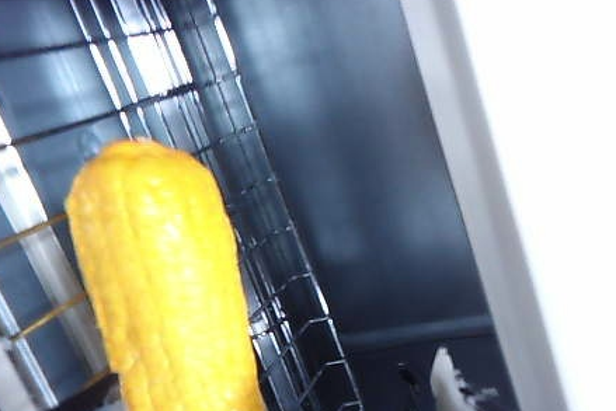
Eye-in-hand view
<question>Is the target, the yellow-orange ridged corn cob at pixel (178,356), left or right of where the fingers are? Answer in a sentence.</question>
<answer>With respect to the fingers, the yellow-orange ridged corn cob at pixel (178,356) is located on the left.</answer>
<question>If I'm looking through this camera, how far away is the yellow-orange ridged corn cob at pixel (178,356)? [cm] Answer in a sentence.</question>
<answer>The z-distance from the camera to the yellow-orange ridged corn cob at pixel (178,356) is 16.8cm.</answer>
